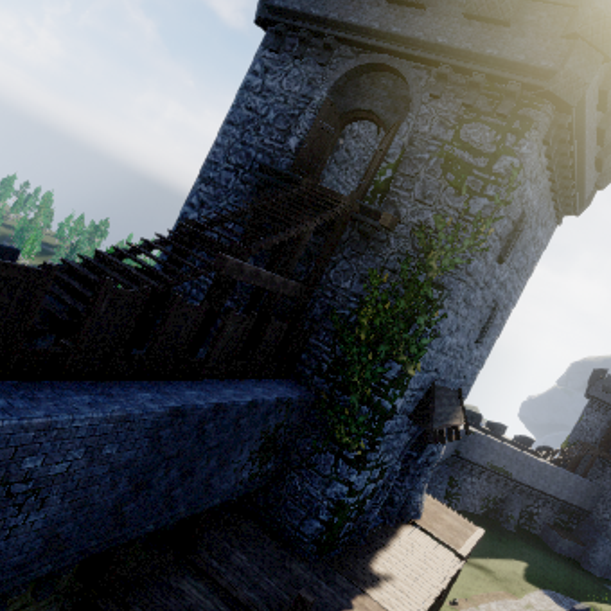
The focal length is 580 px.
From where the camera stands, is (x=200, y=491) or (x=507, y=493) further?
(x=507, y=493)

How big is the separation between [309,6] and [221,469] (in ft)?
47.3

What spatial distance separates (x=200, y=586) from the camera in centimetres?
1238

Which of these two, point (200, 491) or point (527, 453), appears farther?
point (527, 453)

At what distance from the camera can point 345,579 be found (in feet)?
51.6

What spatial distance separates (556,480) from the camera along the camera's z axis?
5378 cm

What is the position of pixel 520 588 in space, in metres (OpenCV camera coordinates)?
(14.73, 19.44, 40.18)

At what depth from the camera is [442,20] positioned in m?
16.3

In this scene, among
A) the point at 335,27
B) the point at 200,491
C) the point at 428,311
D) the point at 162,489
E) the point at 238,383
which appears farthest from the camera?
the point at 335,27

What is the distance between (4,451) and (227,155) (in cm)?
1437

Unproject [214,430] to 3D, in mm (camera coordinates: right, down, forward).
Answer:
(-1854, 2529, 11639)

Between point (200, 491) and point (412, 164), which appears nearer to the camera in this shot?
point (200, 491)

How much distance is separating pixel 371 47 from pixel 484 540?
42.3m

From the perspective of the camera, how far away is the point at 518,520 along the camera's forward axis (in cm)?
5418

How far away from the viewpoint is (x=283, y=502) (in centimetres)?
1659

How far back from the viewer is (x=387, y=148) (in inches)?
661

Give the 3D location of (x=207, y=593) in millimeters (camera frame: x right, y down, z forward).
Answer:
(-2108, 6166, 12270)

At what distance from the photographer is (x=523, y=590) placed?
4000 cm

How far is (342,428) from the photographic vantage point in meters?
16.1

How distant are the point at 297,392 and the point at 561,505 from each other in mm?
49089

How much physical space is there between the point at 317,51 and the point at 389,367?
409 inches

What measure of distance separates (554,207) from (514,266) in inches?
115

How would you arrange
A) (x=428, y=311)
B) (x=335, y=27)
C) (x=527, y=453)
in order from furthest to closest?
(x=527, y=453)
(x=335, y=27)
(x=428, y=311)
